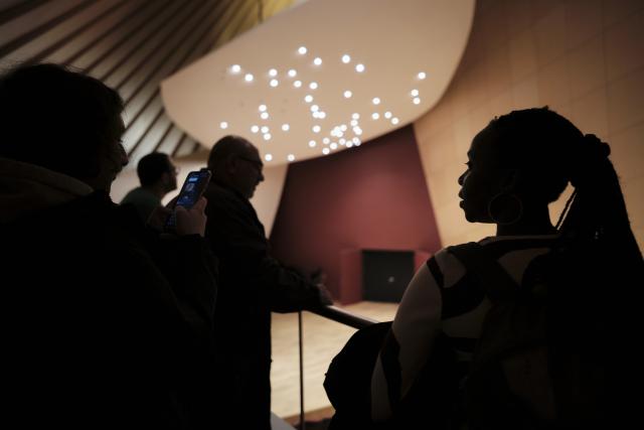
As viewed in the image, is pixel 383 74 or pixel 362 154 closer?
pixel 383 74

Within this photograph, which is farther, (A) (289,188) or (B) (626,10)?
(A) (289,188)

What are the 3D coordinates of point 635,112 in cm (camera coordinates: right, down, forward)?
(254, -83, 334)

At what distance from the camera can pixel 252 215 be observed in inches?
59.5

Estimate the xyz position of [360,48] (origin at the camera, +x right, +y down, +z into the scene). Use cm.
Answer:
(47, -201, 498)

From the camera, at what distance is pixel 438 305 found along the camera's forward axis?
2.21 feet

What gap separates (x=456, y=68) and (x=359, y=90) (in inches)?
53.6

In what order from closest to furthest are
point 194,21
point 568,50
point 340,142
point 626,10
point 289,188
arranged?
1. point 626,10
2. point 568,50
3. point 194,21
4. point 340,142
5. point 289,188

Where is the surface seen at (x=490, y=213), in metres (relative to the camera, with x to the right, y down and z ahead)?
(0.32, 0.00, 0.78)

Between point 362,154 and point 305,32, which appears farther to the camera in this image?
point 362,154

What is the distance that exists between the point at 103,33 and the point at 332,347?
4.83 m

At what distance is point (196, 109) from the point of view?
614 cm

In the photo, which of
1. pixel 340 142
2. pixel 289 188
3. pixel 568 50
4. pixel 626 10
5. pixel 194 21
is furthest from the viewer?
pixel 289 188

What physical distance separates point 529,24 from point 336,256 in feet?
17.5

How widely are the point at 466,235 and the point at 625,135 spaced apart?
2.95 metres

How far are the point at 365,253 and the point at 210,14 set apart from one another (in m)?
5.00

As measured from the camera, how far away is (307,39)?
4840mm

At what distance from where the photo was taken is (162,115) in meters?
6.62

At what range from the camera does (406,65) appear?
5.36 m

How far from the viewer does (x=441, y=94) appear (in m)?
6.06

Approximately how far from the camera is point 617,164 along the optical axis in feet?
11.7

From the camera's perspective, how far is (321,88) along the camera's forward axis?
5809mm

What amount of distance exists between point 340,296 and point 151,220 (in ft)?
24.0
